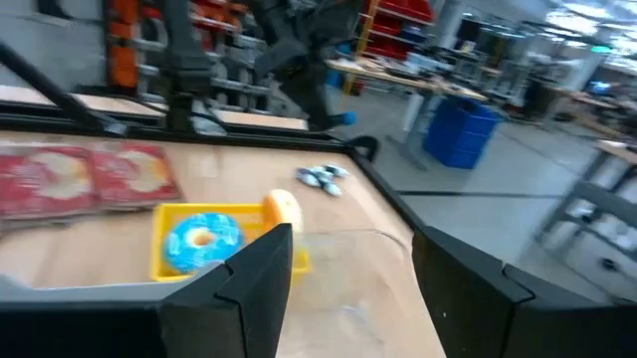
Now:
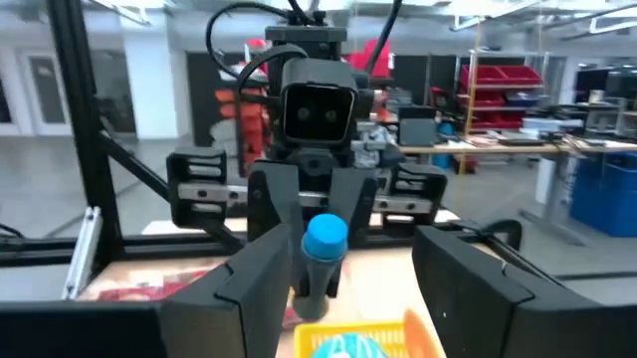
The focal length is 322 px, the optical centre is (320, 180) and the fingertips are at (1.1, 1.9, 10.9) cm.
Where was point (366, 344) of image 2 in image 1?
[227, 223]
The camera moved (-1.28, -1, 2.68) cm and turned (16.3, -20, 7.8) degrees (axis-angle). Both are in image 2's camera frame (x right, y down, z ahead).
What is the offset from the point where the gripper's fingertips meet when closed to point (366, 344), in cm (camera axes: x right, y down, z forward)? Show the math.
Match in image 1: (227, 223)
Lens distortion: small, but the parallax is too slight for a reliable depth
Estimated depth ≈ 30.9 cm
Right of the camera ≈ 4.5 cm
Down from the camera ≈ 15.9 cm
Offset = (right, down, depth) - fingertips = (4.5, 15.9, 30.9) - (1.1, 1.9, 10.9) = (3.4, 14.0, 20.0) cm
Between the fingers? no
